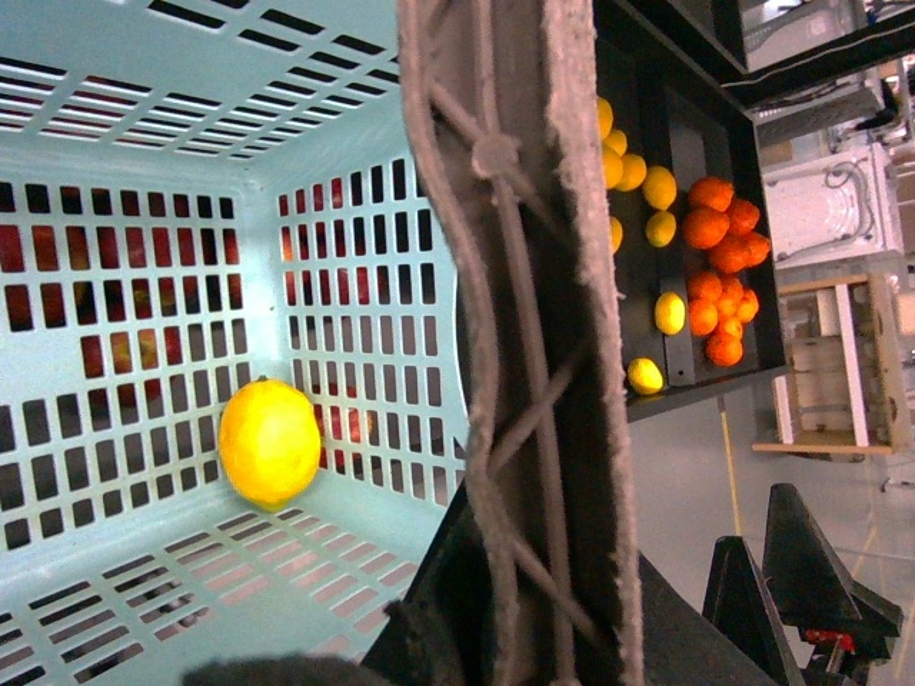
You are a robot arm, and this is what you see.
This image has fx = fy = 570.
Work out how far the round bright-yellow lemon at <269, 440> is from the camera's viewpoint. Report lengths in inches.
10.6in
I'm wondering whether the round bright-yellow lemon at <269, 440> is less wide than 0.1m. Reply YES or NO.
YES
